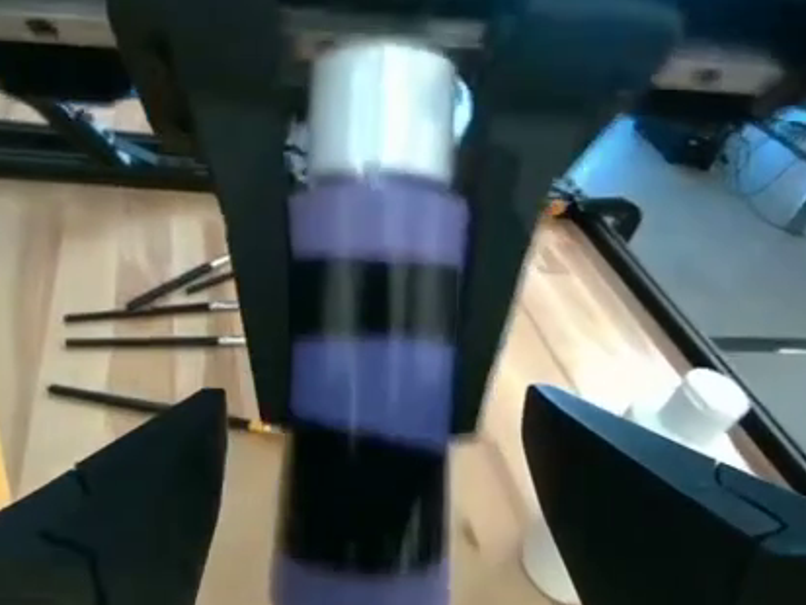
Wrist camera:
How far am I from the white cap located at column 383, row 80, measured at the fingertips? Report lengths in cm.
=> 5.7 cm
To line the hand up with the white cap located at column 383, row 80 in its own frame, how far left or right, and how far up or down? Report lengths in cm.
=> 0.2 cm left, 5.5 cm up
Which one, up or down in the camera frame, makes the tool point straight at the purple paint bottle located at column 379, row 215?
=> Up
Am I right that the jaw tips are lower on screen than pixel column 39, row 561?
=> No
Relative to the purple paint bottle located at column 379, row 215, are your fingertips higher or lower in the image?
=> Lower
